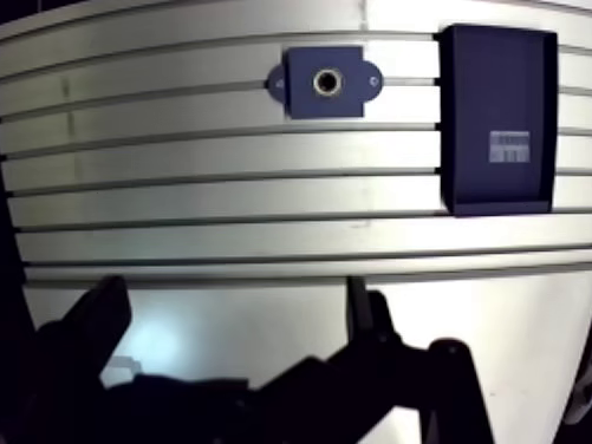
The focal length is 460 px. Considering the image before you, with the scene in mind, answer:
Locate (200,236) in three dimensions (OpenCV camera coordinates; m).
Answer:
(-0.112, 0.017, 0.522)

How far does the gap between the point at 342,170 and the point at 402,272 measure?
0.141 m

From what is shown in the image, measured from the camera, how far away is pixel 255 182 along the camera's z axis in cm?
49.9

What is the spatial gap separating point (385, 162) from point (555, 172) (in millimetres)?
217

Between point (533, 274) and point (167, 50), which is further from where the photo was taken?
point (533, 274)

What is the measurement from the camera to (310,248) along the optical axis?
521 mm

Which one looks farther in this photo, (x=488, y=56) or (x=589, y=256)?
(x=589, y=256)

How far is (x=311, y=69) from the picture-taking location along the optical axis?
0.435 m

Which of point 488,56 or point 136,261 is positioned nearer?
point 488,56

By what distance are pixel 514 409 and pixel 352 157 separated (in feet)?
1.472

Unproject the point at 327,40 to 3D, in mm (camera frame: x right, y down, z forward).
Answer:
(32, -191, 450)

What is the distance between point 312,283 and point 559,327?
34.8 cm

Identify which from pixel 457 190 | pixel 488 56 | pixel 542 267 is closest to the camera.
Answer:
pixel 488 56

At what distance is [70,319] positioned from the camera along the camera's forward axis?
130mm

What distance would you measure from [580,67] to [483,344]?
0.374m

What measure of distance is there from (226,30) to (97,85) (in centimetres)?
16.2

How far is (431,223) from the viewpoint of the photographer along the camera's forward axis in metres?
0.507

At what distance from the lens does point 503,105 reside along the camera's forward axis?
453 millimetres

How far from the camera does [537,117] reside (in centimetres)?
45.4

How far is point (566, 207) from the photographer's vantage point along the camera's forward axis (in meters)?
0.495

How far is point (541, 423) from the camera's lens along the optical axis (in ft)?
1.930

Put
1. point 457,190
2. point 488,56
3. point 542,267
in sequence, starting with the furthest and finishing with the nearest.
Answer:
point 542,267
point 457,190
point 488,56

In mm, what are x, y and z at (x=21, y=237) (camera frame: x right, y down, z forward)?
(-373, 19, 534)
